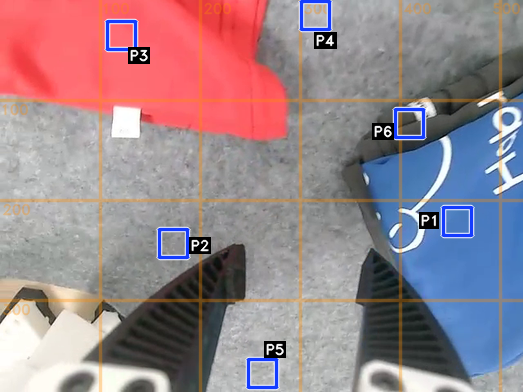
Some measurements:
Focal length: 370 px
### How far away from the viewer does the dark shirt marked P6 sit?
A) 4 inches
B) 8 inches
B

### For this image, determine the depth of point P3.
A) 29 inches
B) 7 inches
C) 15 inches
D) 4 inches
B

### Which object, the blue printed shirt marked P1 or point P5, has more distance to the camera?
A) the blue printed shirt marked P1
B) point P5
B

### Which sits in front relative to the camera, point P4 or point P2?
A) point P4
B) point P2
A

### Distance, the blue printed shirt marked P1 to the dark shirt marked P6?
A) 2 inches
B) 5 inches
A

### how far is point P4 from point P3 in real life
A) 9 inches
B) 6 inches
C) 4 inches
C

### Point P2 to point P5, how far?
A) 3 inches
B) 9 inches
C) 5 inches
C

